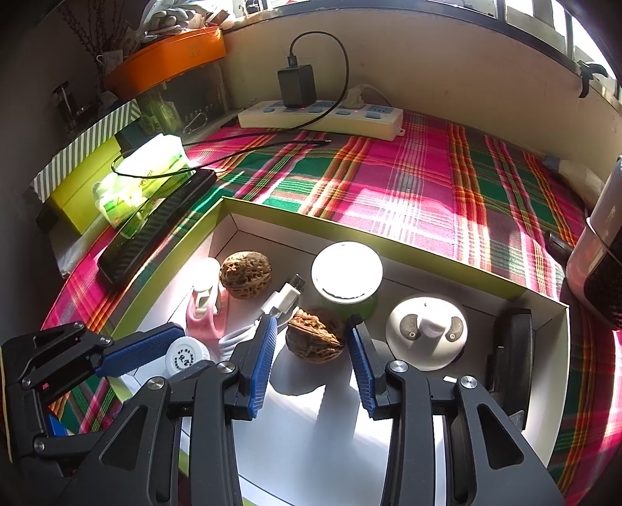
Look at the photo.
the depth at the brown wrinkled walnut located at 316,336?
Roughly 106 millimetres

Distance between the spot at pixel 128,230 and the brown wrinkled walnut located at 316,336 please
Roughly 248 millimetres

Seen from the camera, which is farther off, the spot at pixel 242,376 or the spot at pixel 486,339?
The spot at pixel 486,339

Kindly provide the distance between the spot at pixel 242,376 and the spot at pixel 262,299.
Roughly 74 millimetres

